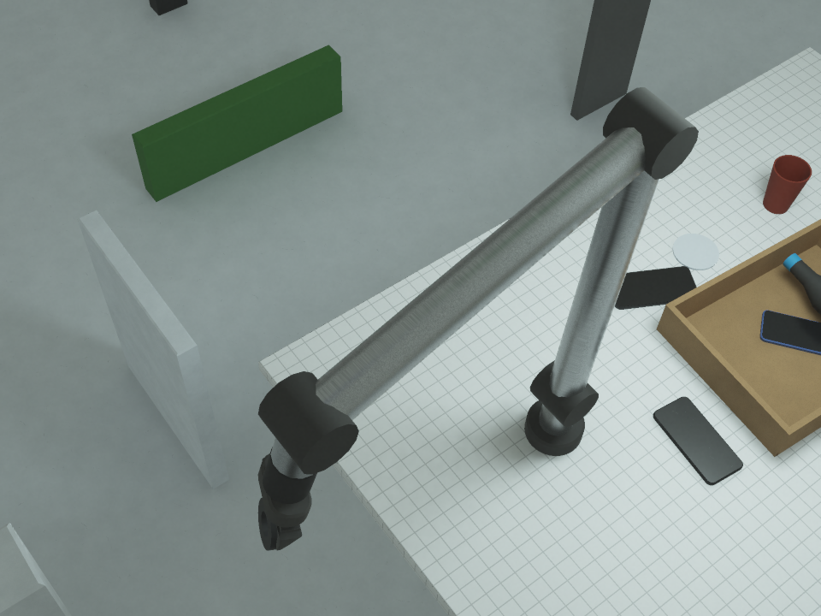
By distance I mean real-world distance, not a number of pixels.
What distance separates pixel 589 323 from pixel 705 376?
444 mm

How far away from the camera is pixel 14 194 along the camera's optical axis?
323.6 centimetres

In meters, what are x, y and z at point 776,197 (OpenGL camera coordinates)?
(0.698, 0.212, -2.010)

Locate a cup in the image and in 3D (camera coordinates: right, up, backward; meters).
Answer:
[785, 183], at (0.702, 0.233, -1.969)

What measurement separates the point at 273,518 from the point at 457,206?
217.0 cm

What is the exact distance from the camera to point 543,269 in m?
1.95

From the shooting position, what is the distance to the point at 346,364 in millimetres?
1099

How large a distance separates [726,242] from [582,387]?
582mm

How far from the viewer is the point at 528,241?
1.14 metres

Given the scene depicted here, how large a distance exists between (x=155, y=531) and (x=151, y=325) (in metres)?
0.64

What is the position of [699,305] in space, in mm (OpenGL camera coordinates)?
(519, 4, -1886)

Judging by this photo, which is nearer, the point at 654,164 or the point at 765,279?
the point at 654,164

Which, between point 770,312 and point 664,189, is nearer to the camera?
point 770,312

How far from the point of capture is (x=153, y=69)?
11.751 ft

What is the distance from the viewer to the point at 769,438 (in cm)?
172.5

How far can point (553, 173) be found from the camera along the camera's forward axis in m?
3.36

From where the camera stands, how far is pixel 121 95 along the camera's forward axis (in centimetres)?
350.4

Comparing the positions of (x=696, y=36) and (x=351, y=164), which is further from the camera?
(x=696, y=36)
